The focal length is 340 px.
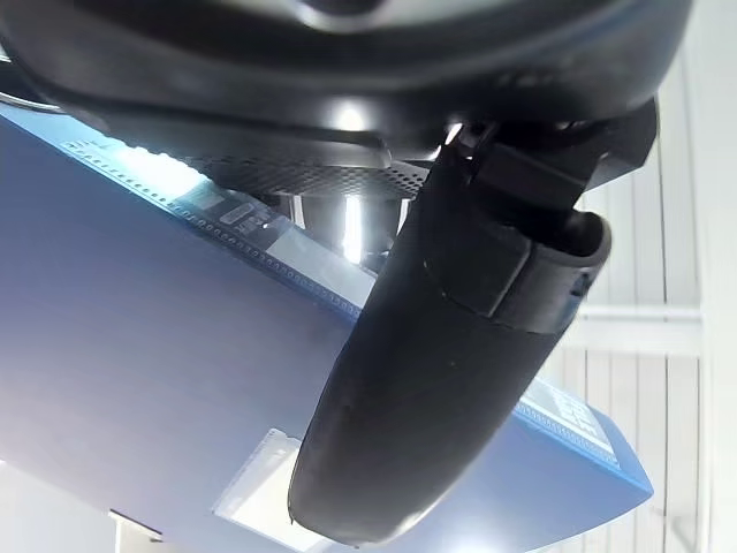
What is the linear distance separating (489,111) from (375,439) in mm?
59

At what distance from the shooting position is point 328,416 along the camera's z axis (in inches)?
2.67

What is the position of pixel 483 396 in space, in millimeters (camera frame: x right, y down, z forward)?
(17, 17, 58)

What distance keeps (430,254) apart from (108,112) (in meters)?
0.051

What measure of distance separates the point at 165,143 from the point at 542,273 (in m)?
0.064

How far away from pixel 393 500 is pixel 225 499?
0.125 meters

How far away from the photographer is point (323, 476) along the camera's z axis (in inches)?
2.79

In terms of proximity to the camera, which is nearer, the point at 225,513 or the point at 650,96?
the point at 650,96

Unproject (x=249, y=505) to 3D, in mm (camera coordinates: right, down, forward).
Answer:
(-61, 96, 158)

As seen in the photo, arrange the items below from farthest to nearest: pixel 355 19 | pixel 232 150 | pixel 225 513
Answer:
pixel 225 513 → pixel 232 150 → pixel 355 19

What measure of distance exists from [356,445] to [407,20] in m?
0.066

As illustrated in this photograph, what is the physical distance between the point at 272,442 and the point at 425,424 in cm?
10.0

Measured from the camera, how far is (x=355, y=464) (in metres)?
0.068

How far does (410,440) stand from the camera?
0.208ft

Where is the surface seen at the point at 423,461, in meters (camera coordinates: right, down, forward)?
(0.008, 0.032, 0.066)

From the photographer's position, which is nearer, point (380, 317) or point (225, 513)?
point (380, 317)

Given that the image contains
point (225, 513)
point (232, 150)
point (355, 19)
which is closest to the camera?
point (355, 19)

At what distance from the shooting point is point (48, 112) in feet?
0.309

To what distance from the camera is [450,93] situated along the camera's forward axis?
0.049 metres

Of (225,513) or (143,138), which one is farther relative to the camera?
(225,513)

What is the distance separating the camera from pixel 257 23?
1.52 inches

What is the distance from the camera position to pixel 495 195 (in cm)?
5.0

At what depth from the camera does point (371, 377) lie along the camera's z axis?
0.195 ft
